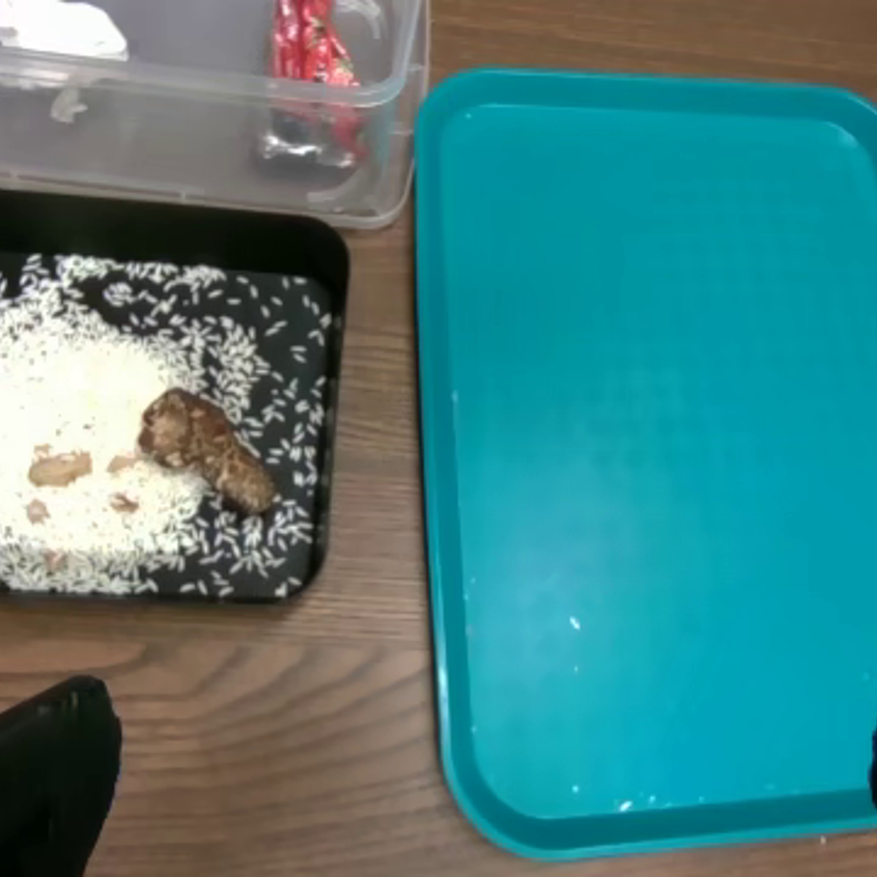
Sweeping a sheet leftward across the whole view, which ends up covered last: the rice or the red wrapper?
The rice

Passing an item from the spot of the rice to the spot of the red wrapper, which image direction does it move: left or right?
Right

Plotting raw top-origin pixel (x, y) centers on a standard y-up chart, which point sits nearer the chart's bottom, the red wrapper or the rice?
The red wrapper

